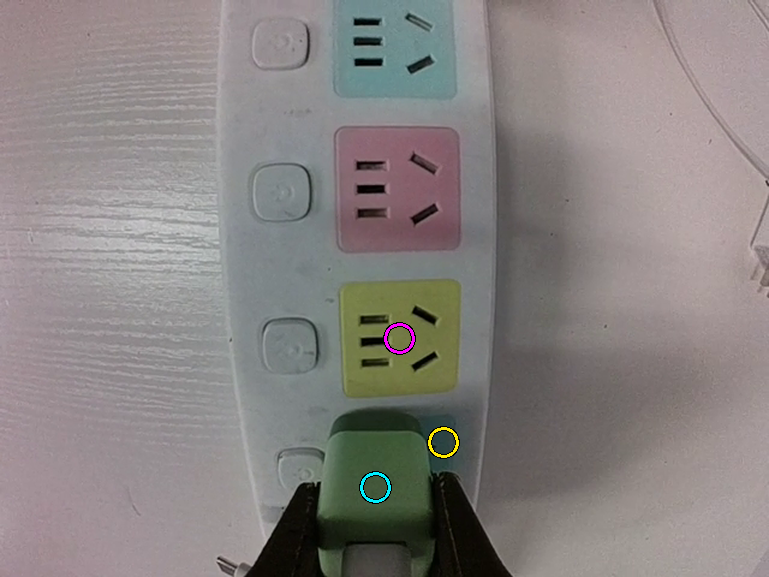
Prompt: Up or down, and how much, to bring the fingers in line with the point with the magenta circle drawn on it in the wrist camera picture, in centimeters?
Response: 2.5 cm up.

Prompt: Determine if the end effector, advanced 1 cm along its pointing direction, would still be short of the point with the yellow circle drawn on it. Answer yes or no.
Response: Yes.

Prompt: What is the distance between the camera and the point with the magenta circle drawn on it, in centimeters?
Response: About 11.5 cm.

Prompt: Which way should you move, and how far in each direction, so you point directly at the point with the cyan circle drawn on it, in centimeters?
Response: 0.0 cm to the right; 1.2 cm up.

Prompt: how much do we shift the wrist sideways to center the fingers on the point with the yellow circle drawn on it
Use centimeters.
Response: 2.2 cm to the right.

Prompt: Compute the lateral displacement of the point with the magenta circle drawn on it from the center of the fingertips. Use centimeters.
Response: 0.8 cm to the right.

